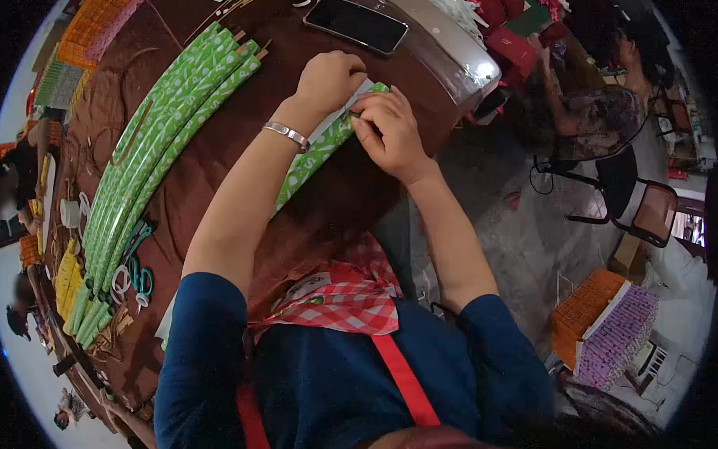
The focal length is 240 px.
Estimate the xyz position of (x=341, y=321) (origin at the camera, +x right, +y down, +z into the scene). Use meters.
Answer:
(-0.017, 0.097, 0.228)

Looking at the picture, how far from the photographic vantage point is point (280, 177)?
270 mm

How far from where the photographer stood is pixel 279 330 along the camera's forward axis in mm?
216

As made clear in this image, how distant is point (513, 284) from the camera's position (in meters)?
1.173

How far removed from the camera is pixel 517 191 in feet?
3.440

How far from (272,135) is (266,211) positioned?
8.7 cm

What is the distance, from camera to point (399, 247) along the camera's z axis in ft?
1.686

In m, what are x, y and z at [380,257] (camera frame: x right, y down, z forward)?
(0.044, 0.066, 0.491)

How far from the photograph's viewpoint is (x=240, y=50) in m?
0.272

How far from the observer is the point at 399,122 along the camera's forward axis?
263 mm

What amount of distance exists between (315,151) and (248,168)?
0.369ft

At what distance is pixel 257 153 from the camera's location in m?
0.230

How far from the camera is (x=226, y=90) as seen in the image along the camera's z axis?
298 millimetres

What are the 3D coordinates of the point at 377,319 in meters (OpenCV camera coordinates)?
(0.019, 0.101, 0.242)
